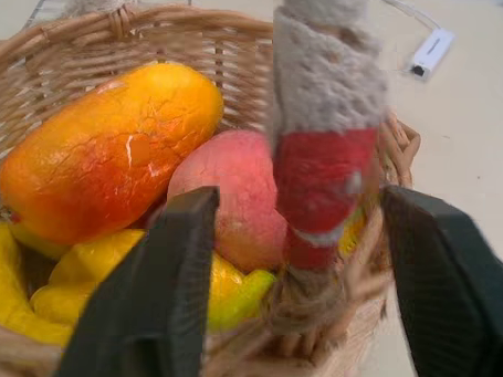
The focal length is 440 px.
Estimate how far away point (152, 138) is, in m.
0.200
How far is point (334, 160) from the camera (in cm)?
7.7
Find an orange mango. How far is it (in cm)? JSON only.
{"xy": [87, 173], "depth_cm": 18.2}
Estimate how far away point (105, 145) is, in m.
0.187
